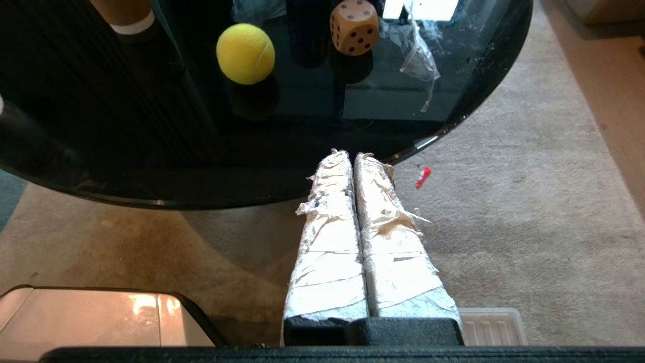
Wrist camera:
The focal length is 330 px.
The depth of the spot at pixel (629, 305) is 0.702 meters.
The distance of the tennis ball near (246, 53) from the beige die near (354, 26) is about 0.133 meters.
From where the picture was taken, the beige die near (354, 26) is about 0.384 meters away.
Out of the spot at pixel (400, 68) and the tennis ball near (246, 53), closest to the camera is the tennis ball near (246, 53).
